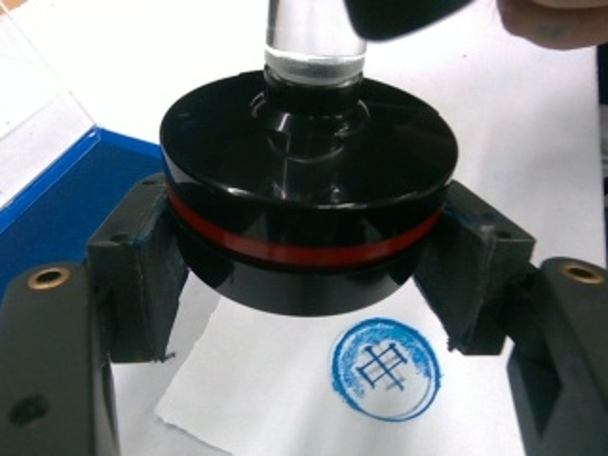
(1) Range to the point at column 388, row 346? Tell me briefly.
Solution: Roughly 0.167m from the viewpoint.
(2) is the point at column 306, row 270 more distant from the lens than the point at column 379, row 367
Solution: No
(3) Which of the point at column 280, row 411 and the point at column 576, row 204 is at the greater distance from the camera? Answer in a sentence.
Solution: That's the point at column 576, row 204.
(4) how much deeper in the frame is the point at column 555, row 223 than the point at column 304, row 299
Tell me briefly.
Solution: 0.136m, approximately.
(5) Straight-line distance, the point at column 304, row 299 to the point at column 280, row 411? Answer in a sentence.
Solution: That's roughly 0.098m.
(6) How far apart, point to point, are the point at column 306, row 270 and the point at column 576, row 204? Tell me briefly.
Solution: Estimated: 0.201m.
